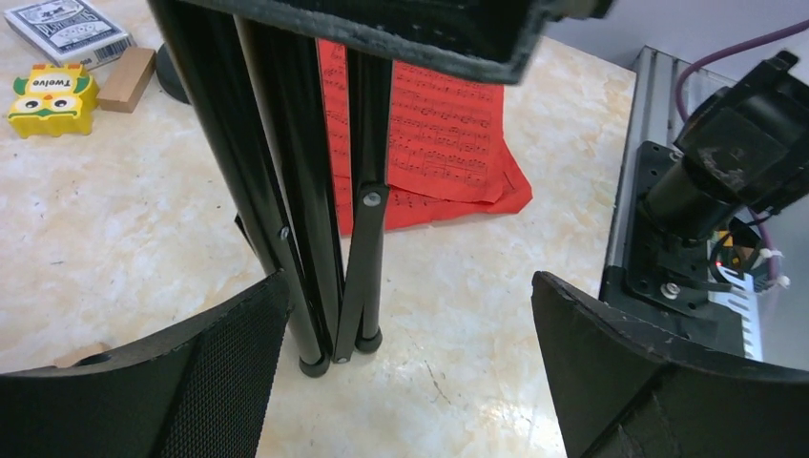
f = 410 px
The gripper backs away from the wooden block at <125, 86> by moving to the right.
The correct sideways move for the gripper to line up with the owl block at <54, 104> is to the left.
